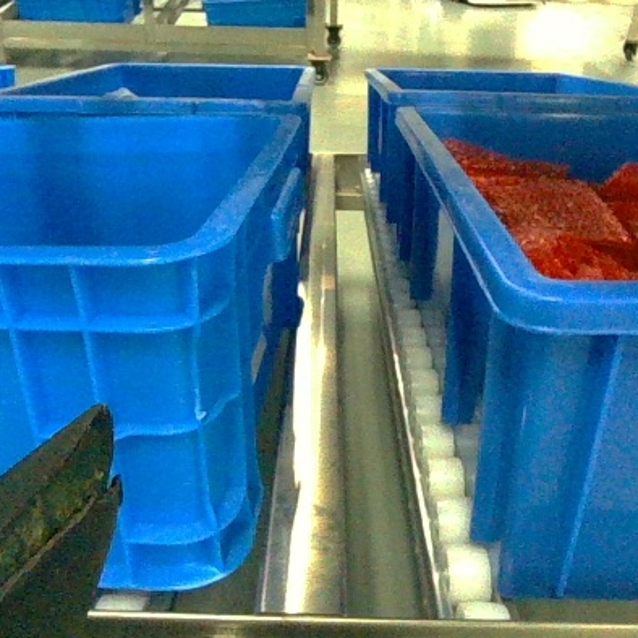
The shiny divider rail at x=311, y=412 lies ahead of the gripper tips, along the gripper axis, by 27 cm.
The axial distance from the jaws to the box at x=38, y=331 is 12 cm.
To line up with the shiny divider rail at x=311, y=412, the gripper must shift left.
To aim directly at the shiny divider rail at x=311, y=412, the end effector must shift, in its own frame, down.
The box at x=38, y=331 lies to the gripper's left.
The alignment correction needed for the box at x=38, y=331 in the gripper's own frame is 12 cm left and 7 cm down.
